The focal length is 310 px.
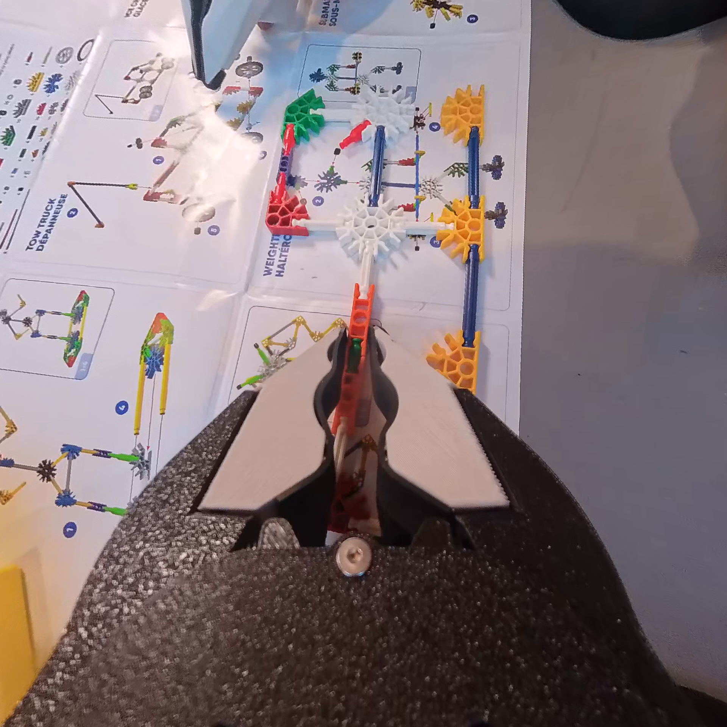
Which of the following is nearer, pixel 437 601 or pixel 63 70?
pixel 437 601

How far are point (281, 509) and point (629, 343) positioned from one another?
0.169 meters

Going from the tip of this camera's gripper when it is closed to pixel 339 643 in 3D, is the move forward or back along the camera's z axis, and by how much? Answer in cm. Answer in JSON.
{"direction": "back", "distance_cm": 11.0}

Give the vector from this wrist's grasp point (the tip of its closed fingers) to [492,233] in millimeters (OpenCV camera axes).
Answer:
(69, -55, 11)

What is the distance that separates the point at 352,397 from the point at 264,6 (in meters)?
0.215

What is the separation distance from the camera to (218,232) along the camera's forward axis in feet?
0.573

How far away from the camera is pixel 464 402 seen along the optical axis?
3.61 inches

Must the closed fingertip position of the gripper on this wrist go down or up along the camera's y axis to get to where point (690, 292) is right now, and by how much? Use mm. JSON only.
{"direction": "up", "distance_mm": 20}

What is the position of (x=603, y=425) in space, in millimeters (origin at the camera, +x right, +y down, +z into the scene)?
(108, 28, 137)

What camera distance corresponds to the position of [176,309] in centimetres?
16.5

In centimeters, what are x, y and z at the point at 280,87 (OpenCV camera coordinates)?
(-5.3, -17.8, 19.6)

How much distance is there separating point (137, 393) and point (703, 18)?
38.4 cm

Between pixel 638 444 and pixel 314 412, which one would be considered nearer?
pixel 314 412

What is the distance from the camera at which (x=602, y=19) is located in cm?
18.2

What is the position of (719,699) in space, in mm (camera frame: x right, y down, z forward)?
(131, 124, 113)

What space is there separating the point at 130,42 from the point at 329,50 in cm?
14.2

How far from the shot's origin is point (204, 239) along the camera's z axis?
6.85 inches

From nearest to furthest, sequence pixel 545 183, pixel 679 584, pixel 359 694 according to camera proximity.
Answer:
pixel 359 694 → pixel 679 584 → pixel 545 183

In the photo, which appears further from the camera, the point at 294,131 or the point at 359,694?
the point at 294,131

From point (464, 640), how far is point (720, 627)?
0.157 meters

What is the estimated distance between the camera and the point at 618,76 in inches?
7.05

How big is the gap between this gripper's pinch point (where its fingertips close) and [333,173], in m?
0.102

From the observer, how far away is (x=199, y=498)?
0.065 meters

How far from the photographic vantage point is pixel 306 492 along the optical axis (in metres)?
0.067

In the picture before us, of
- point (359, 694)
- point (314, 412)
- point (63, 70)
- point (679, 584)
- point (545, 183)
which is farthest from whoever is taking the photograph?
point (63, 70)

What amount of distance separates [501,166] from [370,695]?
0.712ft

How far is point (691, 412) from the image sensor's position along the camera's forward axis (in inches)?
5.34
